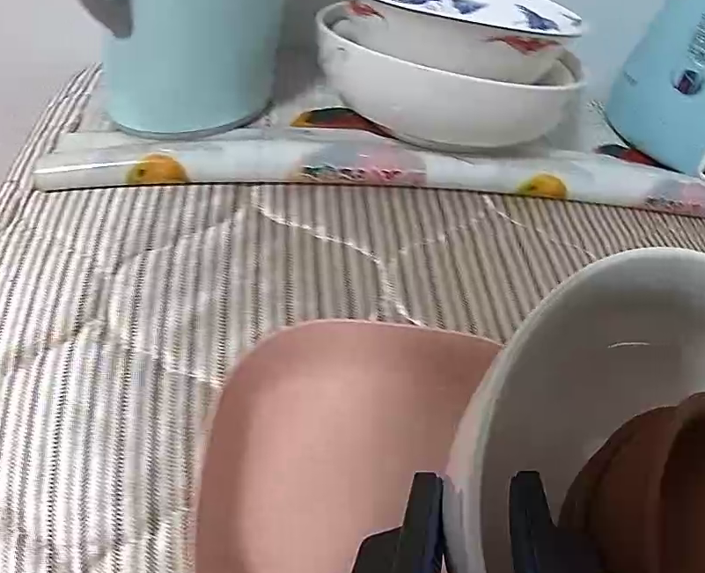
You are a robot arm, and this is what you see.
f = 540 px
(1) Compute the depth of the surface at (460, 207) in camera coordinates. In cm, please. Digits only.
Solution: 33.8
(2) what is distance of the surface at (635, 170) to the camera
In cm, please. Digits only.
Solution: 35.9
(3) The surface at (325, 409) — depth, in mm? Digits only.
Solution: 218
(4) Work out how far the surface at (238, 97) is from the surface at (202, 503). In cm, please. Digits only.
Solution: 27.0
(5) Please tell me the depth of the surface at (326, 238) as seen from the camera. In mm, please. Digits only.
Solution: 307
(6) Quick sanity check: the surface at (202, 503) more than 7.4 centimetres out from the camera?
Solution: yes
